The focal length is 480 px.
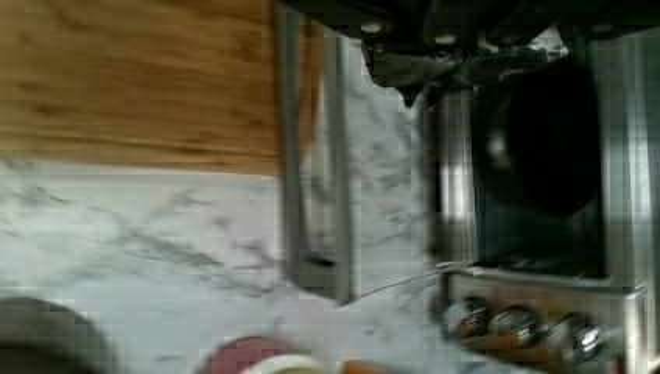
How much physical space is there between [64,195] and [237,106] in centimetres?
15.0

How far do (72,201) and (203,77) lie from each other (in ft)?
0.46

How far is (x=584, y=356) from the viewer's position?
39.4cm

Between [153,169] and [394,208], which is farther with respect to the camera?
[394,208]

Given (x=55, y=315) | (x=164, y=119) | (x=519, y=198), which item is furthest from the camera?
(x=519, y=198)

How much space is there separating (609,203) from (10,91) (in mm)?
463

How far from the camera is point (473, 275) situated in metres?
0.48

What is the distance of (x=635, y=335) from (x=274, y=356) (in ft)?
0.93

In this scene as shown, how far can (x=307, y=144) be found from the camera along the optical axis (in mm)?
447

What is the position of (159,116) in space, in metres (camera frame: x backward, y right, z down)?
(-0.384, -0.142, -0.053)

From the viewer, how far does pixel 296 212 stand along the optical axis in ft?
1.37

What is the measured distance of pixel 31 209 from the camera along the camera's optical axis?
0.35 m

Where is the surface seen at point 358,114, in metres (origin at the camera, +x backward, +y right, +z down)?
(-0.499, 0.022, -0.070)

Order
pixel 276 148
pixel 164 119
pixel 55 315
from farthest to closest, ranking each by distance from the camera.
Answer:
pixel 276 148 > pixel 164 119 > pixel 55 315

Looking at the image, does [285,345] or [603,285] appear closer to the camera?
[603,285]

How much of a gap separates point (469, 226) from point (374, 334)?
14.9 cm

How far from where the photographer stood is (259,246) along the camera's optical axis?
17.30 inches

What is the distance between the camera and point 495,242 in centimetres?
53.3

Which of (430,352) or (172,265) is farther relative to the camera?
(430,352)

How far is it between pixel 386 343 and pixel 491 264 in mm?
137

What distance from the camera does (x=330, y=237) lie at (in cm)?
47.7

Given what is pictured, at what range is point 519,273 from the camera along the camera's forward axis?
451 mm

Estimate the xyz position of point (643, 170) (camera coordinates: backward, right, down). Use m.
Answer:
(-0.382, 0.243, -0.009)
